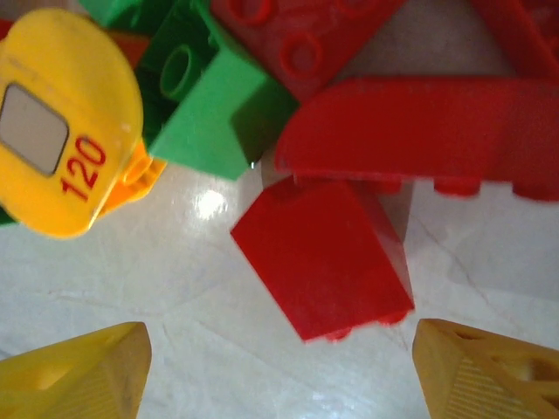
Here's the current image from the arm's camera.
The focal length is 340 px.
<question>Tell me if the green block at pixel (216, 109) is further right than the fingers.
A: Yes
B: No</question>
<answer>B: No</answer>
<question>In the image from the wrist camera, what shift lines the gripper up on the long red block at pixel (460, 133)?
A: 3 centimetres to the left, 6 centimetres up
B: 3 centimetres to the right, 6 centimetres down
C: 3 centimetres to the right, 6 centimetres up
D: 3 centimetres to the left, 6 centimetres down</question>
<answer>C: 3 centimetres to the right, 6 centimetres up</answer>
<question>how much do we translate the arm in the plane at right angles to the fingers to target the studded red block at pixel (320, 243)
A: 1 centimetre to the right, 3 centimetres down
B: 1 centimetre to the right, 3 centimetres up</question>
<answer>B: 1 centimetre to the right, 3 centimetres up</answer>
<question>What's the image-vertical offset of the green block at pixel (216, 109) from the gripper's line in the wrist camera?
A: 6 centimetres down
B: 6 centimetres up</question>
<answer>B: 6 centimetres up</answer>
